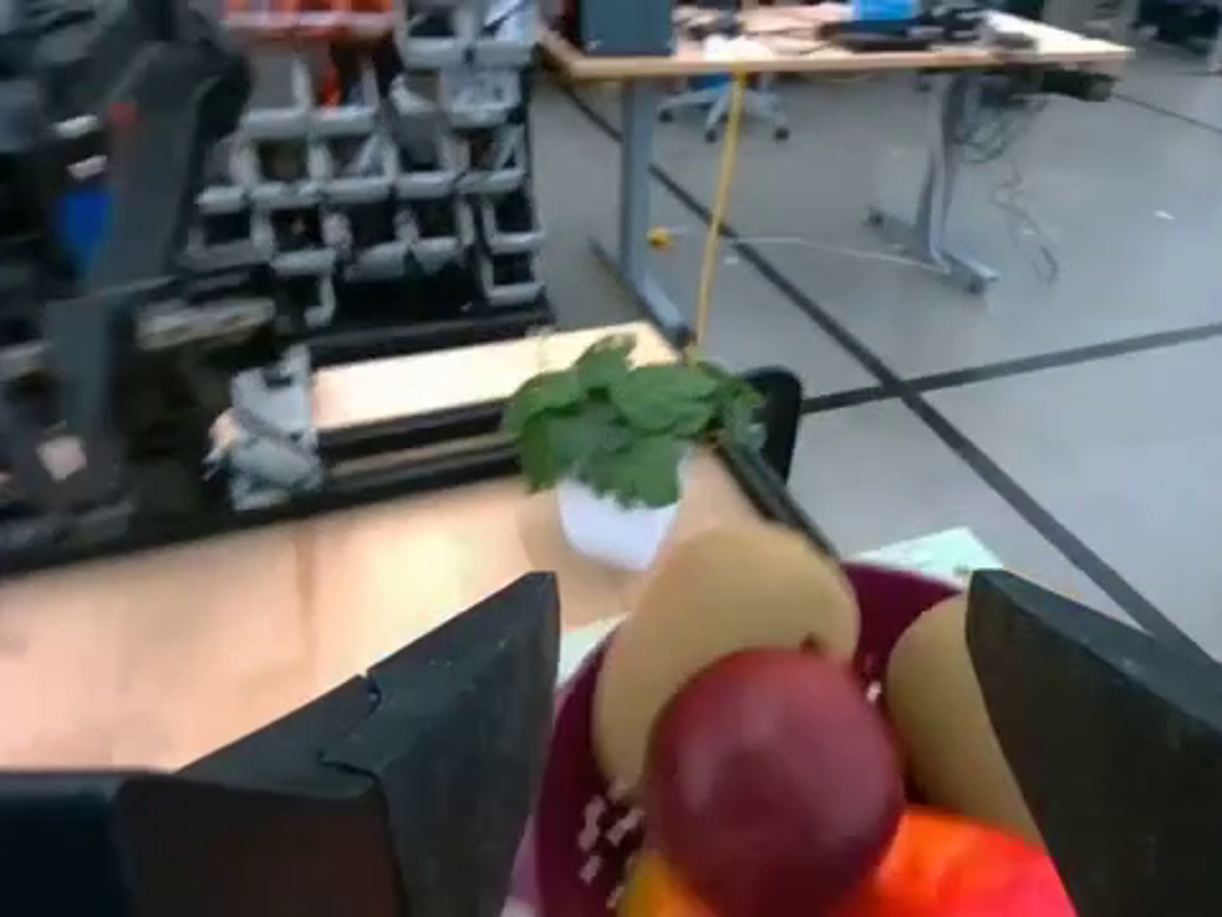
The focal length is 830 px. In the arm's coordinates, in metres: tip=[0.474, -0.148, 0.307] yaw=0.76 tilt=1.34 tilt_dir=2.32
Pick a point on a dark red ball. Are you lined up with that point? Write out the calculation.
Dark red ball: at (770, 747)
Where the gripper would land if lowered straight down: (733, 801)
Offset right in the picture ≈ 0.005 m
Offset up in the picture ≈ 0.007 m
Picture right, in the arm's axes = (cos(yaw), sin(yaw)) = (cos(0.76), sin(0.76)) = (0.725, 0.689)
Picture up, in the arm's axes = (-sin(yaw), cos(yaw)) = (-0.689, 0.725)
Move = offset right × picture right + offset up × picture up = 0.005 × (0.725, 0.689) + 0.007 × (-0.689, 0.725) = (-0.001, 0.009) m
Target = tip + move = (0.474, -0.148) + (-0.001, 0.009) = (0.473, -0.139) m
Length of the move = √((-0.001)² + 0.009²) = 0.009 m
Lined up (within 0.02 m)? 0.009 < 0.02, so yes
